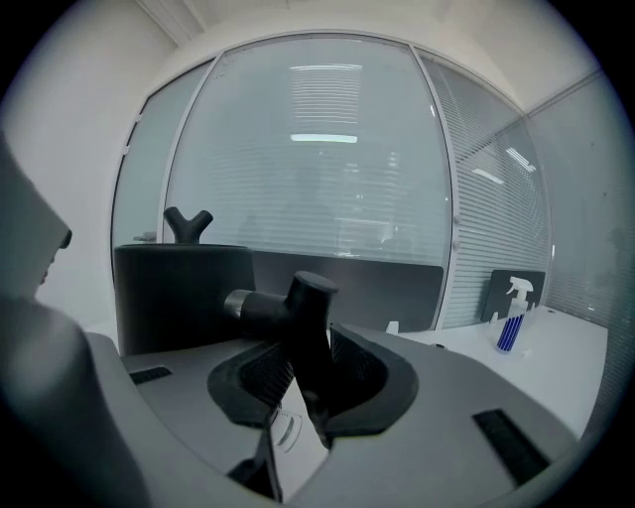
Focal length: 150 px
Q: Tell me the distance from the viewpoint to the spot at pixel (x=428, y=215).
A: Estimated at 0.450 m.
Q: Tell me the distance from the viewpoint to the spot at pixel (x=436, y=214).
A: Estimated at 0.446 m.
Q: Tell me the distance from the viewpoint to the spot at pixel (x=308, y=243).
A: Estimated at 0.490 m.
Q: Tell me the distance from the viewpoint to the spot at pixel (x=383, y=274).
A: Estimated at 0.440 m.
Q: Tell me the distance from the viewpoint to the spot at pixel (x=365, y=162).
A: Estimated at 0.456 m.
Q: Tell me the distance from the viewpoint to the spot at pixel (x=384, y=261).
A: Estimated at 0.475 m.
